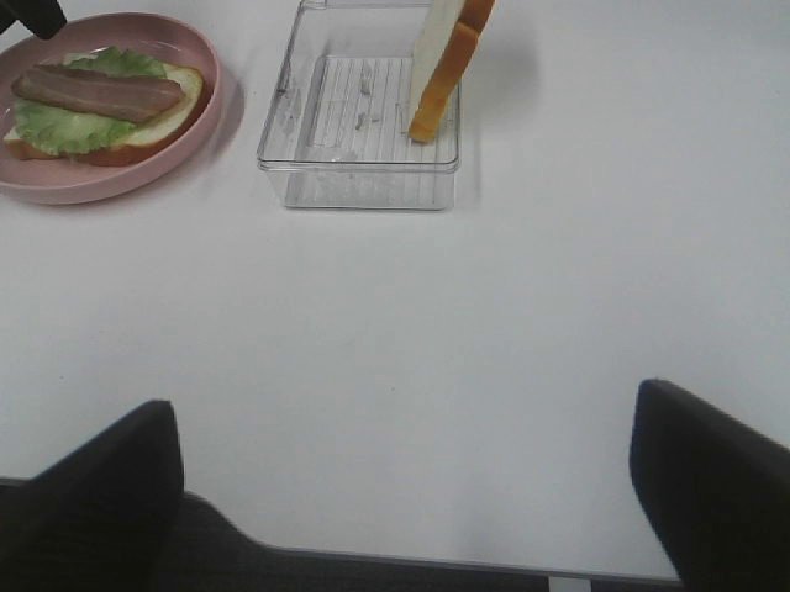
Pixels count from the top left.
Prompt: Which way across the photo must the bread slice @ (446,46) be dragged so that it reaches the plate @ (42,181)? Answer right or left. Format: JSON
Response: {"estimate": "left"}

Prompt: To increase the distance from the bread slice @ (446,46), which vertical direction in the image should the gripper take? Format: JSON
Response: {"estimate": "down"}

Prompt: with the bread slice @ (446,46) as reference, is the plate @ (42,181) up or down in the image
Format: JSON
Response: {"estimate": "down"}

